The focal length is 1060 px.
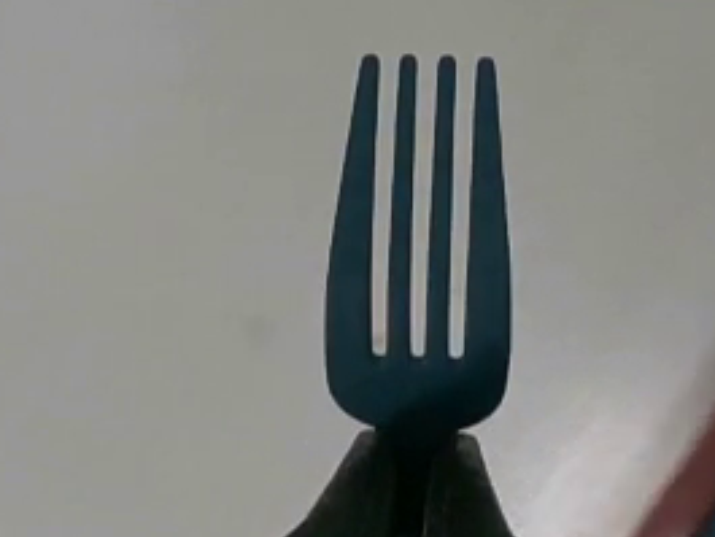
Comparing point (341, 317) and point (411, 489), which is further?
point (341, 317)

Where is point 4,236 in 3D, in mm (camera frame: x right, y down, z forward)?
(-130, -11, 407)

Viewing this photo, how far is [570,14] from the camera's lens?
0.32 m

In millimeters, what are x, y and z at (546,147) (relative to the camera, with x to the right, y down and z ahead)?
(58, -37, 321)

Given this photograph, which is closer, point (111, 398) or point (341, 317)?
point (341, 317)

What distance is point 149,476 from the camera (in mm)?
386

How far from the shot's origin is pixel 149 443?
386 millimetres

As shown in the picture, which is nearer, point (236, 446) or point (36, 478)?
point (236, 446)

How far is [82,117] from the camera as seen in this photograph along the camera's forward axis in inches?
15.35

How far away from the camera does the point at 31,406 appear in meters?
0.41

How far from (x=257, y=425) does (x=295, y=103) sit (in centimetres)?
10.9

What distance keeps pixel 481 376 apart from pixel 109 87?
0.28 meters

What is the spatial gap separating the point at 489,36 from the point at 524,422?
12.0 centimetres

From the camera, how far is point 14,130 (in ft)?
1.32

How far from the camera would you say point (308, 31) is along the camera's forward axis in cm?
35.2

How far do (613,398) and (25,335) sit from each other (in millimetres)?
220

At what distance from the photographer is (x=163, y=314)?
0.38m
